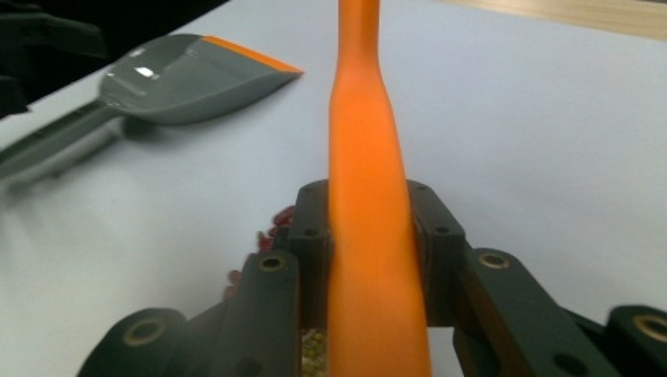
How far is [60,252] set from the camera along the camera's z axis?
0.236m

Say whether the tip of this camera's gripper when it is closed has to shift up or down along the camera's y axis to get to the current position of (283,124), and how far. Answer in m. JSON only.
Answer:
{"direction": "up", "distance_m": 0.057}

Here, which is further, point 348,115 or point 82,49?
point 82,49

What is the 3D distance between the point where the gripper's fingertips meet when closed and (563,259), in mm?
117

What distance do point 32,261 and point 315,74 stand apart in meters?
0.260

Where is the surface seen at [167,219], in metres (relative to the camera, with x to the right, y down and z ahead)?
(-0.114, 0.022, 0.235)

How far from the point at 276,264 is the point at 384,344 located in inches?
1.07

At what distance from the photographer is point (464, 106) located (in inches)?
9.72

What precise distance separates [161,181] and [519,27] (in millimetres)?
327

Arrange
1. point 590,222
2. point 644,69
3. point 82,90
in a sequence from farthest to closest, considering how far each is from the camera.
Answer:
point 82,90, point 644,69, point 590,222

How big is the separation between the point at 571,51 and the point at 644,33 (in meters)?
0.086

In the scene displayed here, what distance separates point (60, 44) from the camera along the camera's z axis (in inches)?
10.46

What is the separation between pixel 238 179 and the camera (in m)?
0.246

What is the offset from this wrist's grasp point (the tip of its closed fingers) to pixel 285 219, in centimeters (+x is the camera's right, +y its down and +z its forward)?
(-3.8, 1.3, 10.0)

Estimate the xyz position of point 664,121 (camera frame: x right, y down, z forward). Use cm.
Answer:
(19.7, -3.9, 20.2)

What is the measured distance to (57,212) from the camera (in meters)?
0.264

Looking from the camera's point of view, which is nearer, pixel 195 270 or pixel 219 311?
pixel 219 311

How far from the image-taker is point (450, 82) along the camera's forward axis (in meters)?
0.268

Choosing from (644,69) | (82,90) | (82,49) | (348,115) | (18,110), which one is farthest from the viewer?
(82,90)

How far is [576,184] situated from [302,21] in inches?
13.01

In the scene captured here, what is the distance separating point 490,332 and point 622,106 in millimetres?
238

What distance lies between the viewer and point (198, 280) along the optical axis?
7.79 inches

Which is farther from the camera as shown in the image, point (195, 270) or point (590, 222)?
point (195, 270)

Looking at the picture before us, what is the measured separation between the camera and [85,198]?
26.8 centimetres

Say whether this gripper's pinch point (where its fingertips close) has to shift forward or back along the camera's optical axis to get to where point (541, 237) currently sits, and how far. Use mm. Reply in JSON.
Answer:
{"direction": "forward", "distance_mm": 60}

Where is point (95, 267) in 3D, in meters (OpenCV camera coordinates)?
(-0.154, 0.052, 0.220)

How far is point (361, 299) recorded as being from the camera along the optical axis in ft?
0.240
